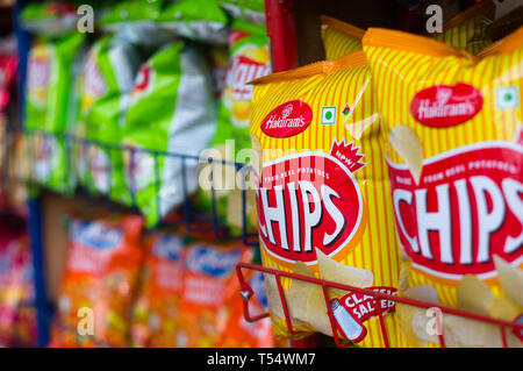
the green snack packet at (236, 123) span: 0.193 m
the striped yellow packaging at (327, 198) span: 0.196 m
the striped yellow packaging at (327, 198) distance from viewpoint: 0.642 m
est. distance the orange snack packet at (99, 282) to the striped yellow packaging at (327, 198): 0.568 m
